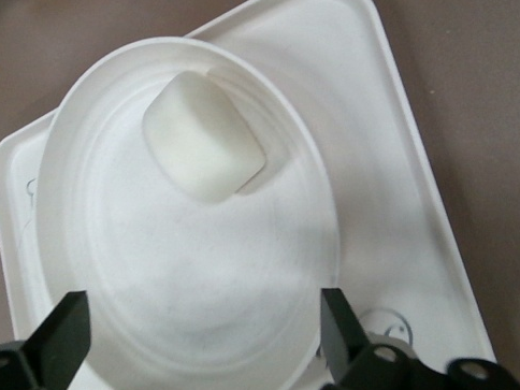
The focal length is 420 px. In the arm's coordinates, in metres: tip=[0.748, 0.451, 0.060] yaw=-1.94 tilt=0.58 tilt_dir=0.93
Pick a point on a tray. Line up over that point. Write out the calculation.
Tray: pixel (312, 33)
Where the gripper would land: (270, 266)
Error right in the picture ≈ 0.026 m
Error up in the picture ≈ 0.115 m
Picture right, in the arm's axes = (cos(yaw), sin(yaw)) = (cos(-1.94), sin(-1.94)) = (-0.361, -0.933)
Picture up, in the arm's axes = (-sin(yaw), cos(yaw)) = (0.933, -0.361)
Move = error right × picture right + error up × picture up = 0.026 × (-0.361, -0.933) + 0.115 × (0.933, -0.361) = (0.098, -0.066) m
Target = tip + move = (0.748, 0.451) + (0.098, -0.066) = (0.846, 0.385) m
Length of the move = √(0.098² + (-0.066)²) = 0.118 m
Already lined up (within 0.02 m)? 0.118 ≥ 0.02, so no
